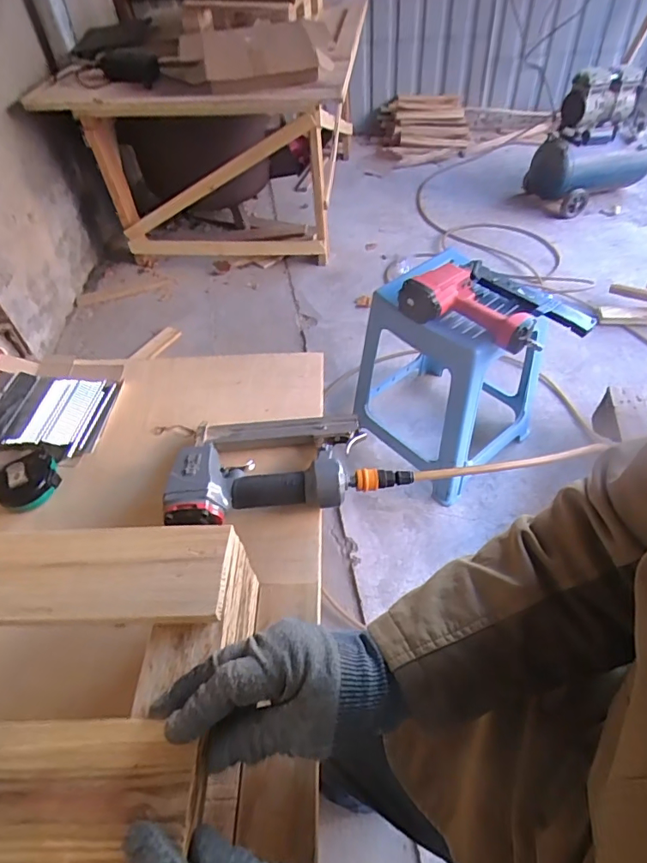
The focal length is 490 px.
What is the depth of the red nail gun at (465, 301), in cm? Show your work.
Opposite edges: (407, 279), (584, 336)
Physical span ≈ 36.6 cm
Span in the image = √((584 − 407)² + (336 − 279)²) = 186 px
Distance from the camera = focal length × physical span ÷ span in the image = 490 × 36.6 ÷ 186 = 96.4 cm
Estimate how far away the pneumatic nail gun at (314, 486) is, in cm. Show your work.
Opposite edges: (163, 494), (415, 474)
Physical span ≈ 30.1 cm
Span in the image = √((415 − 163)² + (494 − 474)²) = 253 px
Distance from the camera = focal length × physical span ÷ span in the image = 490 × 30.1 ÷ 253 = 58.3 cm
